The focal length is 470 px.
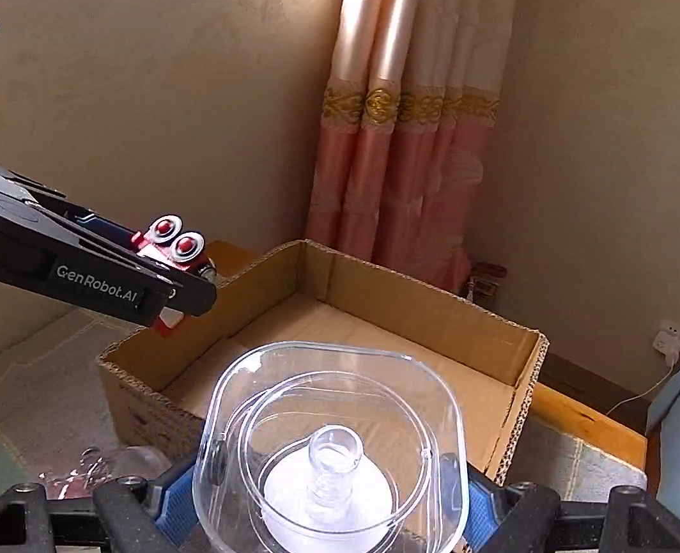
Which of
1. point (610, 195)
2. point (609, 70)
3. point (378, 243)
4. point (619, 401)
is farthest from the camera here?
point (619, 401)

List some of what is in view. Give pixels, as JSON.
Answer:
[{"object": "clear plastic container", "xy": [332, 467]}]

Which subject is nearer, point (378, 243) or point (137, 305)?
point (137, 305)

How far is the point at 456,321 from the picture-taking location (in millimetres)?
417

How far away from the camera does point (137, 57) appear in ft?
1.34

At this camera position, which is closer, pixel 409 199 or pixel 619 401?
pixel 409 199

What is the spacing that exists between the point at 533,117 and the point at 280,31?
80.1 centimetres

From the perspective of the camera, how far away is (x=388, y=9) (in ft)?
1.88

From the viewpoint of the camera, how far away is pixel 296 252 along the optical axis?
46.0 cm

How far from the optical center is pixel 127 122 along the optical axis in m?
0.43

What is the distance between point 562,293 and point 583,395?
311 mm

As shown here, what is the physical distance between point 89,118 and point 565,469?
52.9cm

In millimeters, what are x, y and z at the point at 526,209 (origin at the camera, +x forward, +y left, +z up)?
(1226, -507, 195)

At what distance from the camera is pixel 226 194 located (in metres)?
0.62

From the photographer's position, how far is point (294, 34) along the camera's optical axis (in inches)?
24.08

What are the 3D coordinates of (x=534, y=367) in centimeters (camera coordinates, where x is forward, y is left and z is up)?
(33.7, -14.9, -6.5)

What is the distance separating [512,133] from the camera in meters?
1.17

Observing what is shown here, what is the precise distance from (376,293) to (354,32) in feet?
1.25
